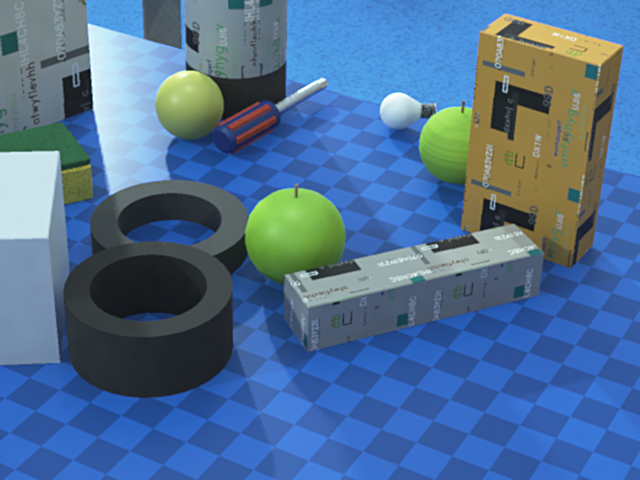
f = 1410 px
The estimated distance from the box at <540, 134> to the screwdriver at <258, 120> is 10.7 inches.
The z-distance from the camera to the box at <540, 134> is 39.0 inches.
In this image, the depth of the screwdriver at <258, 120> is roughly 45.9 inches.
